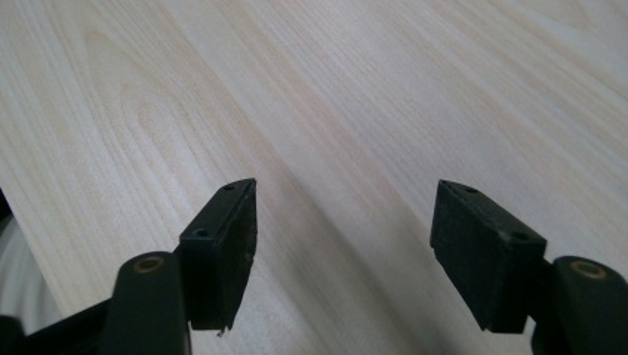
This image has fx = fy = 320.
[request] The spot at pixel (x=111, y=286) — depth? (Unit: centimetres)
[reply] The depth is 12.8 centimetres.
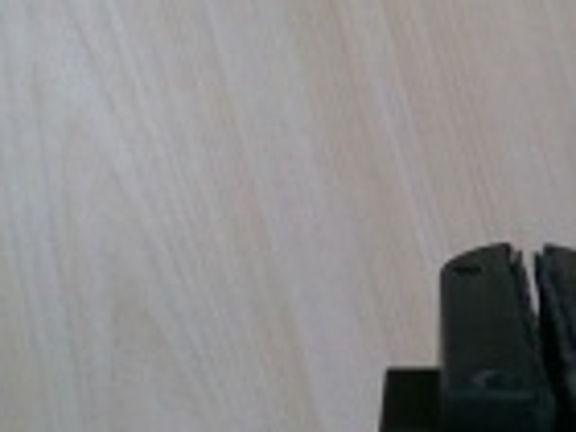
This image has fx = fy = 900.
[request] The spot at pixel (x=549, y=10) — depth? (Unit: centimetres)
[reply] The depth is 20.7 centimetres.
